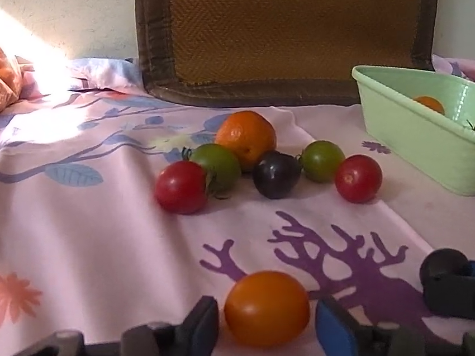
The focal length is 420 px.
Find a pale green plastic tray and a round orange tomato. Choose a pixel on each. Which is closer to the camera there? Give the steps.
Pale green plastic tray: at (463, 160), depth ≈ 26.9 cm
Round orange tomato: at (267, 305), depth ≈ 14.4 cm
Comparison: 14.4 < 26.9
Closer: round orange tomato
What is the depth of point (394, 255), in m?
0.219
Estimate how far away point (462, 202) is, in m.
0.280
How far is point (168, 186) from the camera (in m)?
0.213
